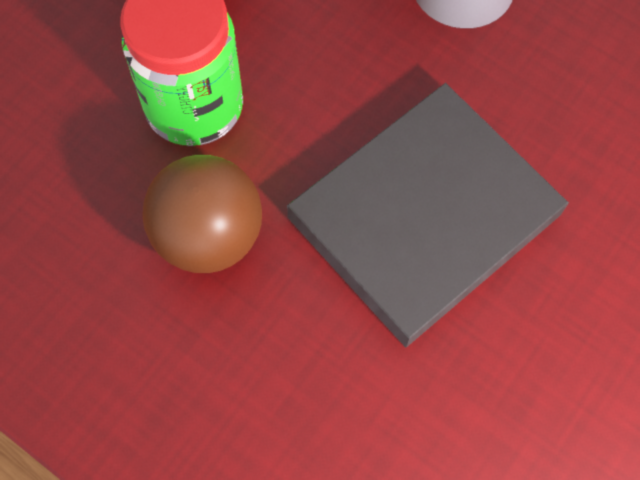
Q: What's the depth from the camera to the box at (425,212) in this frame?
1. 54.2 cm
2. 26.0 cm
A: 1. 54.2 cm
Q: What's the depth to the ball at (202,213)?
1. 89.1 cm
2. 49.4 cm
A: 2. 49.4 cm
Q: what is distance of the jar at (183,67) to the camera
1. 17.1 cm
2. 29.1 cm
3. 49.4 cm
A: 3. 49.4 cm
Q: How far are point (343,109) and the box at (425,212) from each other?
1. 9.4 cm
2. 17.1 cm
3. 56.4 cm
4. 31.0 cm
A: 1. 9.4 cm
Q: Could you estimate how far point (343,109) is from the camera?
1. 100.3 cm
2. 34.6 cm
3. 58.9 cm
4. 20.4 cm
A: 3. 58.9 cm
